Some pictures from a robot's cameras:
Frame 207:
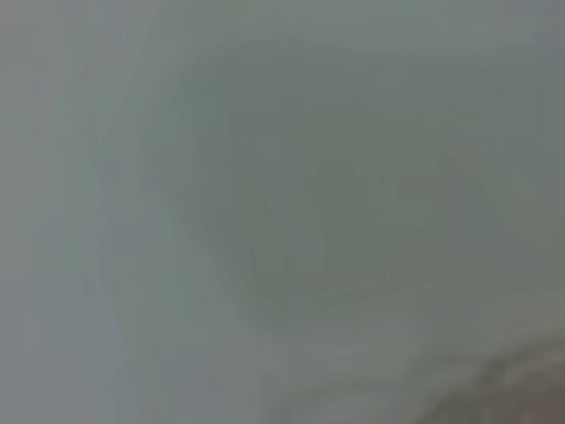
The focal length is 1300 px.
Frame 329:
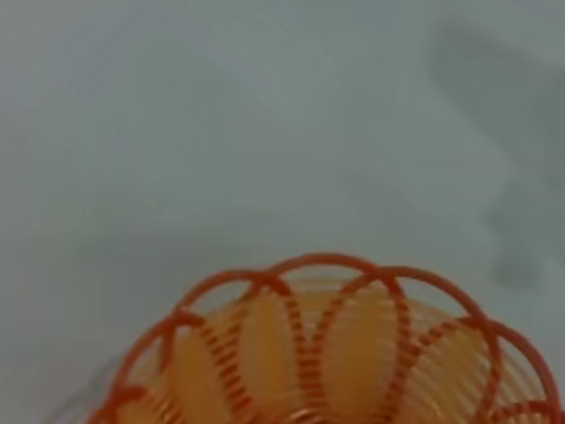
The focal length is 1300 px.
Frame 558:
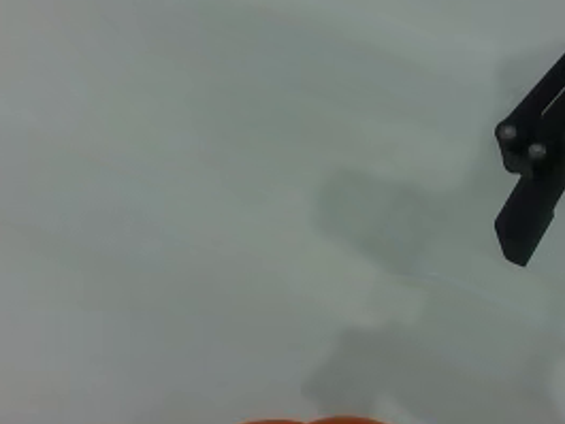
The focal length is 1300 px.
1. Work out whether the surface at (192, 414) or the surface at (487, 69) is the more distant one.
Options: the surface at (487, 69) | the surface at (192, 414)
the surface at (487, 69)
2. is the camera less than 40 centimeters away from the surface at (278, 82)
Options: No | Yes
No
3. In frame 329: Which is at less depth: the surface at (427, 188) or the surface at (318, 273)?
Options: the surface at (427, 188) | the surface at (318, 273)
the surface at (318, 273)
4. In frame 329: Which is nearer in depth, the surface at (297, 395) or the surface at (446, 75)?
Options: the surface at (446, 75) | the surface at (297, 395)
the surface at (297, 395)
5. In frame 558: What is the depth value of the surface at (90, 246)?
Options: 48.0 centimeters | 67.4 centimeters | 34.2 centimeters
48.0 centimeters
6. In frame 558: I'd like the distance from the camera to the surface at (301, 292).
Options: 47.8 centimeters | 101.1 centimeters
47.8 centimeters
